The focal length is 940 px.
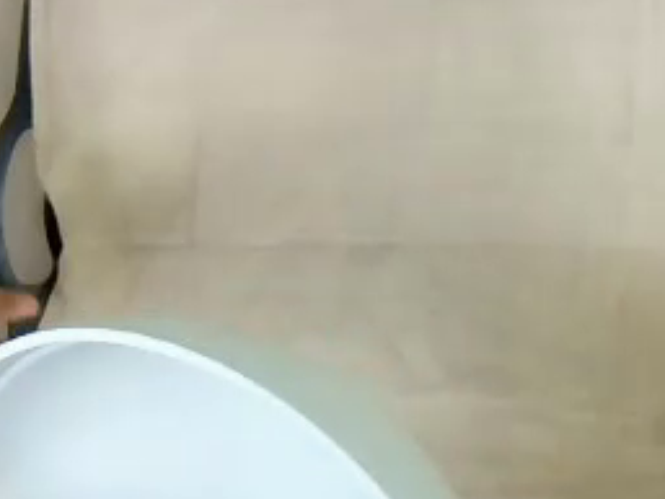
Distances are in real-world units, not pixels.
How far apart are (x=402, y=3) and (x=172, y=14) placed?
12.2cm

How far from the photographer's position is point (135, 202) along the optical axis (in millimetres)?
485

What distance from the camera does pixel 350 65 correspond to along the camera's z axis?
1.466ft

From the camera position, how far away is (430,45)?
434 millimetres

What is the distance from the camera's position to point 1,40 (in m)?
0.517

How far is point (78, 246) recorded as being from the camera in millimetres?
496

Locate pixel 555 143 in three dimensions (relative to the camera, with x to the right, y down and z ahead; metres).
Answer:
(0.100, -0.049, 0.416)

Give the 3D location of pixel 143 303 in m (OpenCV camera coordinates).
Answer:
(-0.099, 0.027, 0.486)

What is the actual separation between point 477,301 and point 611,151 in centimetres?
9.3

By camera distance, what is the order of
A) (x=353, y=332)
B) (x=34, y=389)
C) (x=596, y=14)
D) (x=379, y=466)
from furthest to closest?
(x=353, y=332) > (x=596, y=14) > (x=34, y=389) > (x=379, y=466)

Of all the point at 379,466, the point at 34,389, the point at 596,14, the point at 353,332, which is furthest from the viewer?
the point at 353,332

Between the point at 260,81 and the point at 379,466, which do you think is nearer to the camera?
the point at 379,466

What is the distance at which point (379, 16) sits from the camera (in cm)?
44.2

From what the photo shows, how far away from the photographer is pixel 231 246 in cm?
46.9

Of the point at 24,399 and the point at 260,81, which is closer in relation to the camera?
the point at 24,399

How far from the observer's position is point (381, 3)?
441 mm

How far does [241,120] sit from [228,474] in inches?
12.58

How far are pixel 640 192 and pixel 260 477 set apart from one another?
293 mm

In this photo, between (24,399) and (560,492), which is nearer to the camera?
(24,399)

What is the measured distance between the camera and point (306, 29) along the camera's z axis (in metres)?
0.454

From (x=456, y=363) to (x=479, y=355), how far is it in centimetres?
1.2

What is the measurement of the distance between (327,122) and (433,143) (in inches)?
2.11

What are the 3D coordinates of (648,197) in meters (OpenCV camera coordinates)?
(0.140, -0.025, 0.403)
